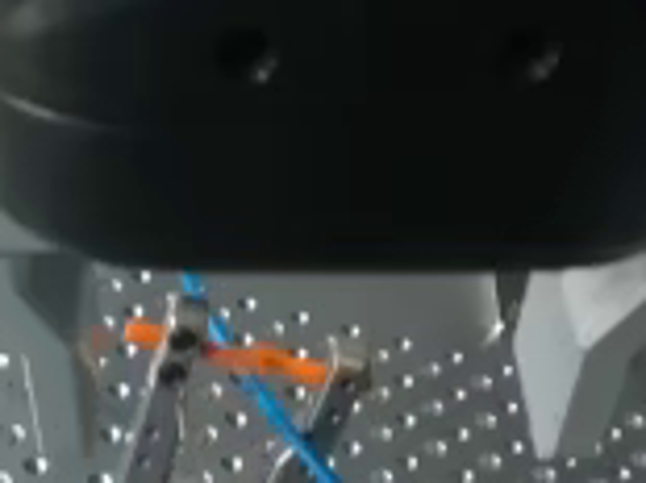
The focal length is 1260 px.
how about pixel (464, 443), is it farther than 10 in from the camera Yep.
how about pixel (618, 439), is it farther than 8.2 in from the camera Yep.
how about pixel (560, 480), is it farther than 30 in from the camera Nope.
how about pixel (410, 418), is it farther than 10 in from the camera Yep.
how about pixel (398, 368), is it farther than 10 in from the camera Yep.
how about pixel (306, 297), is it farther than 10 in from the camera Yep.
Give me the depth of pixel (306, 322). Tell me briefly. About 18.1 in.
